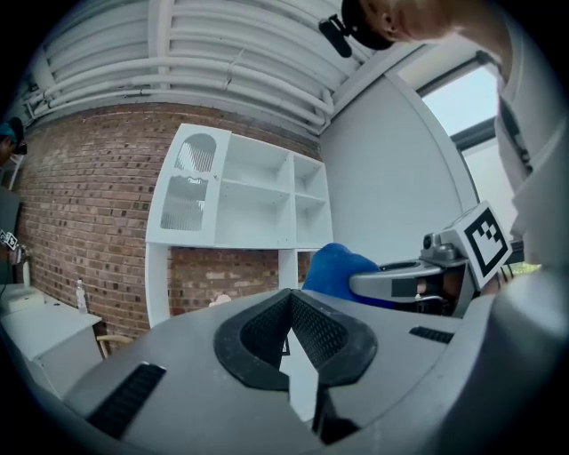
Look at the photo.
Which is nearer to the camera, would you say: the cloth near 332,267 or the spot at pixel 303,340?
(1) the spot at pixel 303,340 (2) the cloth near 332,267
(1) the spot at pixel 303,340

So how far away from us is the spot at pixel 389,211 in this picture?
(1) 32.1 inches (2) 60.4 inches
(1) 32.1 inches

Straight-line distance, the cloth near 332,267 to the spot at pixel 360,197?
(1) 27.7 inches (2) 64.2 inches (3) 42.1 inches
(3) 42.1 inches

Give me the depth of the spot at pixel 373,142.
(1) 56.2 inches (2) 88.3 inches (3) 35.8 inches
(3) 35.8 inches

